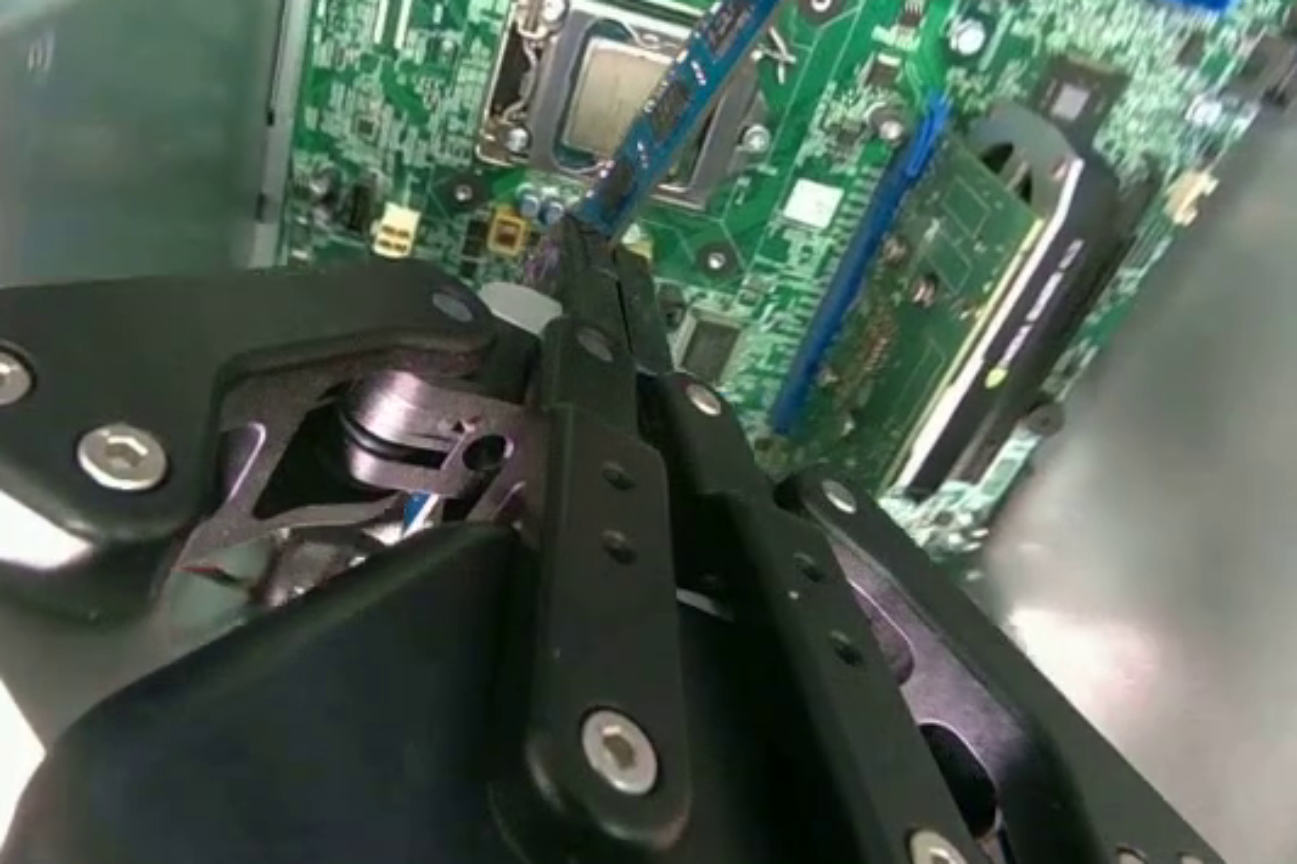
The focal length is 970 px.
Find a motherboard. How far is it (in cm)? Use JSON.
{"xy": [928, 193], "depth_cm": 24.0}
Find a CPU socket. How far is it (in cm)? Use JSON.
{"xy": [587, 47], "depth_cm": 24.7}
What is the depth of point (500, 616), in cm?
8.2
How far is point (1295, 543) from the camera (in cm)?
20.6
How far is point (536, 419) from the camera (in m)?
0.109
